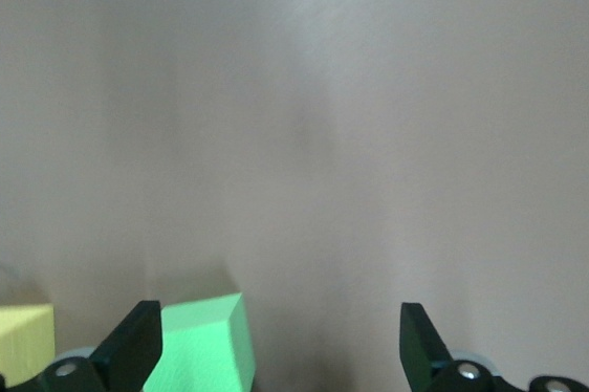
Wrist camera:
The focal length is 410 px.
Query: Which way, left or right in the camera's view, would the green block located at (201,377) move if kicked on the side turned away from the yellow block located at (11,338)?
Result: Left
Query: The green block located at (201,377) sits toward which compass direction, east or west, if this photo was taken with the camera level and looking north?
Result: West
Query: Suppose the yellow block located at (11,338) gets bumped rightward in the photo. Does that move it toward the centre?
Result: Yes
